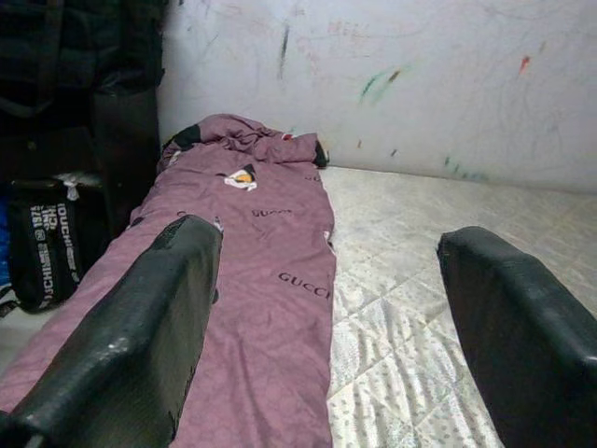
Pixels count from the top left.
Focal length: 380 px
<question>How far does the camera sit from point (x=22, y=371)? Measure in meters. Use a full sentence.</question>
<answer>The range from the camera to point (x=22, y=371) is 0.475 m.</answer>
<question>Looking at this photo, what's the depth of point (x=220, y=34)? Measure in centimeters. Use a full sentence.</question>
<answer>The estimated depth of point (x=220, y=34) from the camera is 111.3 cm.</answer>
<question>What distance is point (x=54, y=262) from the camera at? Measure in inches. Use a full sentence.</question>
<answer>Measured from the camera, point (x=54, y=262) is 40.6 in away.</answer>
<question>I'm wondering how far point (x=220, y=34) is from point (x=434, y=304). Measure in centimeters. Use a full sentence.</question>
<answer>A string stretched from point (x=434, y=304) to point (x=220, y=34) would measure 94.6 cm.</answer>
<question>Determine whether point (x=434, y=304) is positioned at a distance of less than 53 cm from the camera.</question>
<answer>No.</answer>
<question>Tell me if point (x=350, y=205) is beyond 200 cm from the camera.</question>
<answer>No.</answer>
